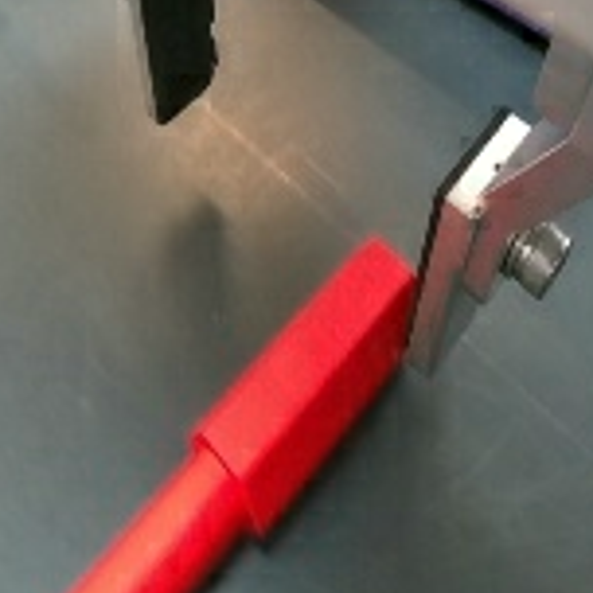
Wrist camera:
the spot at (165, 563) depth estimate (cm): 11.1
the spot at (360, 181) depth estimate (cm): 18.1
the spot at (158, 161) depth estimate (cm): 18.3
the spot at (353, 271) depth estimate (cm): 13.9
